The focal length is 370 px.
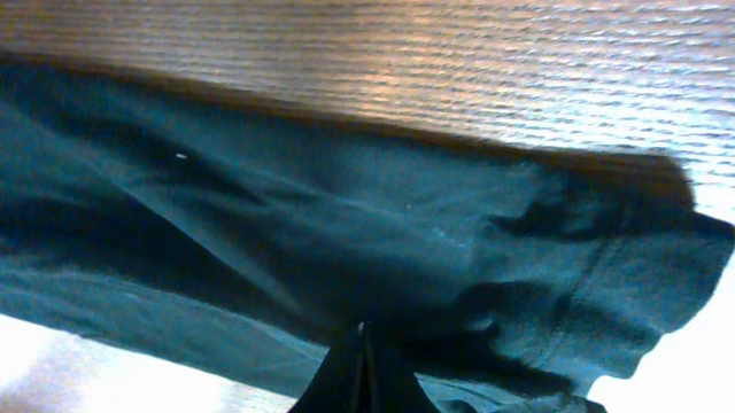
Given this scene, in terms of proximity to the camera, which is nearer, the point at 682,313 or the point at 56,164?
the point at 682,313

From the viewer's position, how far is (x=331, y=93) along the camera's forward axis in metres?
0.11

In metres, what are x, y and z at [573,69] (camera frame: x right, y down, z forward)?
(0.051, -0.033, 0.090)

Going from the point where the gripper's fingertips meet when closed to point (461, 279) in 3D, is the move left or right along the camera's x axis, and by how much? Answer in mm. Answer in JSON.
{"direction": "right", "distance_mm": 32}

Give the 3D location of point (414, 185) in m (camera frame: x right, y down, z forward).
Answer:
(0.015, -0.006, 0.110)

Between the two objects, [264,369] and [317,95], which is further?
[264,369]

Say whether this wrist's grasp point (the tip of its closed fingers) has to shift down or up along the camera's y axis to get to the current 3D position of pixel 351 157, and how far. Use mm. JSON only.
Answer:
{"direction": "up", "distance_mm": 49}

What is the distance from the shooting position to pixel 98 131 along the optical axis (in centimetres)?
12.2

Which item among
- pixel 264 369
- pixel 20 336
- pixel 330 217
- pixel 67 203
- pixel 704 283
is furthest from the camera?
pixel 20 336

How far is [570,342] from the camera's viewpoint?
4.24 inches

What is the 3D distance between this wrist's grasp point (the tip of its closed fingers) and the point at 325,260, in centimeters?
4.6

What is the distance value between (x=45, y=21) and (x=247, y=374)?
167mm

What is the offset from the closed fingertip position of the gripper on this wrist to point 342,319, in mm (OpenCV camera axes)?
(-8, 10, 50)

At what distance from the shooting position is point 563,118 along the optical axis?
0.316 feet

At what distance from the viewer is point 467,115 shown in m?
0.10

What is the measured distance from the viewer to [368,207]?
0.12 metres

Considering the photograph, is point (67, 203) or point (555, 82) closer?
point (555, 82)

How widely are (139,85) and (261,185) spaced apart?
0.167ft

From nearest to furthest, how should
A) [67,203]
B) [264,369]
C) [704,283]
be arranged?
[704,283], [67,203], [264,369]

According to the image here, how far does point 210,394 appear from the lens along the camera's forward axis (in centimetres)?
21.4

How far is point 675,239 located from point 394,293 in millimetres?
82

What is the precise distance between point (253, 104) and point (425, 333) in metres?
0.10

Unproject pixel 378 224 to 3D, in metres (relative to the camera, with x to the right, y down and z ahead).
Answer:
(0.005, 0.006, 0.122)

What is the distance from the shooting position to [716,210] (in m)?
0.10

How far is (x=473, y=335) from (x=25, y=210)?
18.5 cm

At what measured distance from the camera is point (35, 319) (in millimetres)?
211
